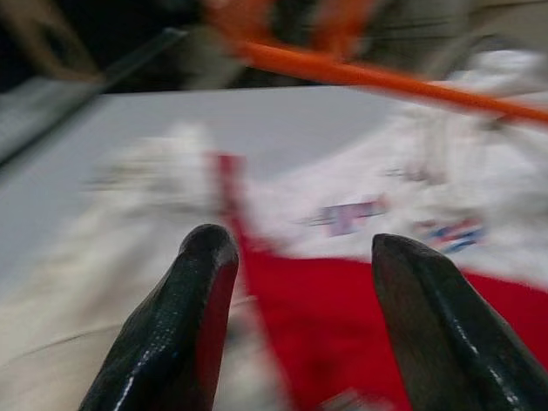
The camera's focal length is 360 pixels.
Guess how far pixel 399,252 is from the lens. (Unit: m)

0.085 meters

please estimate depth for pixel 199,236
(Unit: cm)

8.7 centimeters

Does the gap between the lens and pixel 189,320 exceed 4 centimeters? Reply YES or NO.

YES

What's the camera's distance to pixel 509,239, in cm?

24.5 centimeters

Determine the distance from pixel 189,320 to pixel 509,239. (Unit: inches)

10.1 inches

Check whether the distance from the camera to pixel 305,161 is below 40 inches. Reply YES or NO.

YES

